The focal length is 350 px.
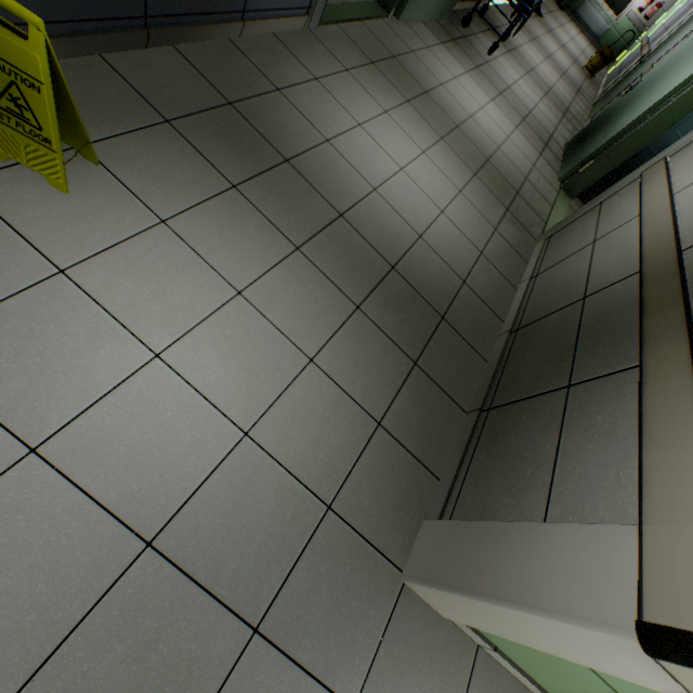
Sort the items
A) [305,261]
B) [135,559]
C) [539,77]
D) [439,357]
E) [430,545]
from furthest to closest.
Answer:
[539,77] → [439,357] → [305,261] → [430,545] → [135,559]

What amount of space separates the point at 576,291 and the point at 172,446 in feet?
8.35

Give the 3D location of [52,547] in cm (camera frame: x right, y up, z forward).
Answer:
(-93, -64, 110)

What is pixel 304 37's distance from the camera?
9.91 feet

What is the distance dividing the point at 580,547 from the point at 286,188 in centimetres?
227

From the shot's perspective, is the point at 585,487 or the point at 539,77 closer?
the point at 585,487

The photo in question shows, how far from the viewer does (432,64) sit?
13.8ft

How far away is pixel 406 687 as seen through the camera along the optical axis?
1438mm

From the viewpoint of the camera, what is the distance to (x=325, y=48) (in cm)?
312

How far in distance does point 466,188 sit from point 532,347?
1.93 meters

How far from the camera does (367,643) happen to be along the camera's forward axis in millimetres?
1429

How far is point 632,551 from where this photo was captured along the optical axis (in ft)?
3.19

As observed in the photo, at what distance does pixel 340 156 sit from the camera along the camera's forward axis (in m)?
2.61

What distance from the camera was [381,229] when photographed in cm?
252

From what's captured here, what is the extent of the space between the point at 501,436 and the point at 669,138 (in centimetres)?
482

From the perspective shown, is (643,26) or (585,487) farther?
(643,26)

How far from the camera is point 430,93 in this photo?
385cm

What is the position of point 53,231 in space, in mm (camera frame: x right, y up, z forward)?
(-1228, 484, 1453)

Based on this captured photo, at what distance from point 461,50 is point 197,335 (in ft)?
19.2

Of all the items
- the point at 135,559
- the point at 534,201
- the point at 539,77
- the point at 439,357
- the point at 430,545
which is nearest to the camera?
the point at 135,559

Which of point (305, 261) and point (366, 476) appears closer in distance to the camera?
point (366, 476)

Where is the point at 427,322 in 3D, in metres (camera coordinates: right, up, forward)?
(0.55, 0.17, 2.37)

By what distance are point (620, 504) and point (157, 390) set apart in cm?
171
